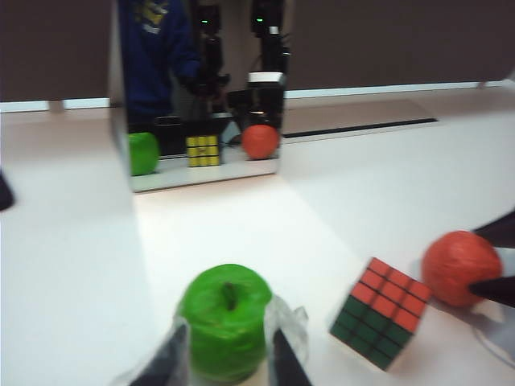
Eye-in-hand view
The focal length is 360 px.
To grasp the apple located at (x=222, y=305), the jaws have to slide left.
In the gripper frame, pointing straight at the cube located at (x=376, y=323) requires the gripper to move down.
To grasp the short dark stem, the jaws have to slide left.
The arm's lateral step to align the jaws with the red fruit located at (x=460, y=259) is 7.7 inches to the right.
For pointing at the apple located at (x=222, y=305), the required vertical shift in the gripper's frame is down.
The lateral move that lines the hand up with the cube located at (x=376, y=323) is 3.8 inches to the right.
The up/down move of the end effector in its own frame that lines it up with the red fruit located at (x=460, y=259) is 5.8 inches down.
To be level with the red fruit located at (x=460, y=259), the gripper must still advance 8.5 inches.
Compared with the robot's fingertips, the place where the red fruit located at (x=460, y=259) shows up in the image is higher.
